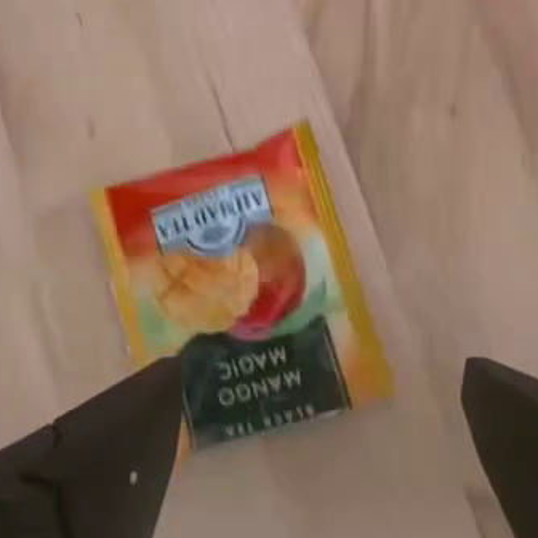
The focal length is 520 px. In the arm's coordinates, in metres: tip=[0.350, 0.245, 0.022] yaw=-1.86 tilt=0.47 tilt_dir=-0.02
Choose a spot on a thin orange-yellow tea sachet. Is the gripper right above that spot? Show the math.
Thin orange-yellow tea sachet: at (239, 290)
Going straight down, the gripper lands at: (332, 372)
Offset right in the picture ~ -0.025 m
Offset up in the picture ~ 0.022 m
Picture right, in the arm's axes = (cos(yaw), sin(yaw)) = (cos(-1.86), sin(-1.86)) = (-0.285, -0.958)
Picture up, in the arm's axes = (-sin(yaw), cos(yaw)) = (0.958, -0.285)
Move = offset right * picture right + offset up * picture up = -0.025 * (-0.285, -0.958) + 0.022 * (0.958, -0.285) = (0.028, 0.018) m
New position = tip + move = (0.350, 0.245) + (0.028, 0.018) = (0.378, 0.263) m
Distance to move = sqrt(0.028**2 + 0.018**2) = 0.033 m
Lined up (within 0.02 m)? 0.033 >= 0.02, so no
